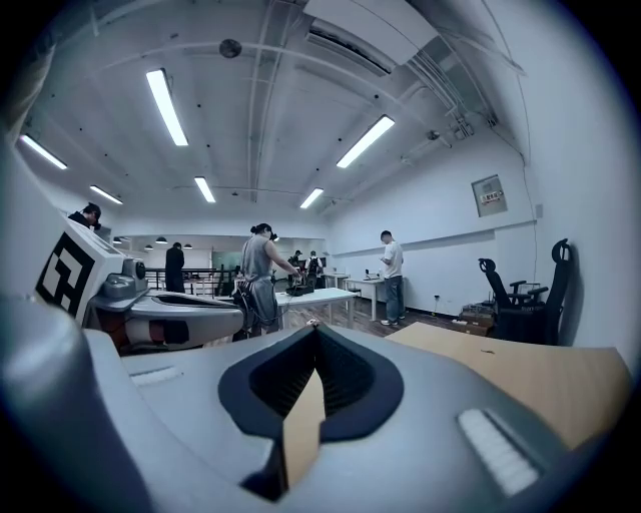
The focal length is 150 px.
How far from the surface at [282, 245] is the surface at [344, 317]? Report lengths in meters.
Approx. 3.39 m
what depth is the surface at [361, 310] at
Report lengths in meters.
Approx. 3.14 m
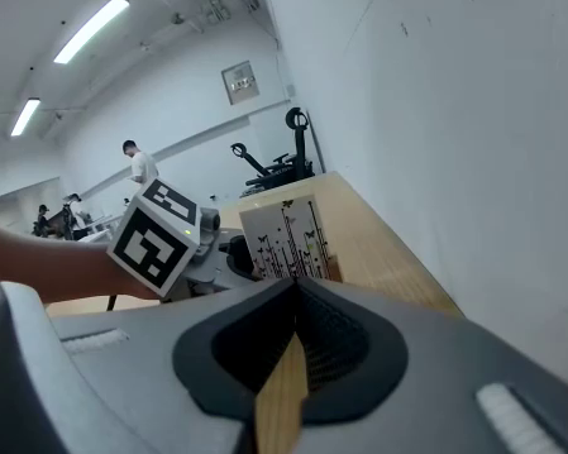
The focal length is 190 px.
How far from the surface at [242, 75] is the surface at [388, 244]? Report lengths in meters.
Approx. 2.86 m
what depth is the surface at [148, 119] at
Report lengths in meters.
Approx. 2.46 m
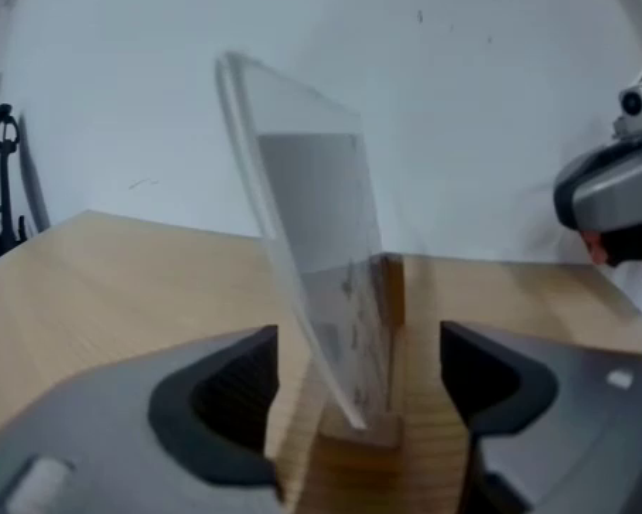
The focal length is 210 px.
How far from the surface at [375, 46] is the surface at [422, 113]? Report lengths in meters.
Approx. 0.08 m
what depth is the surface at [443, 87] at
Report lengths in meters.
Approx. 0.14 m
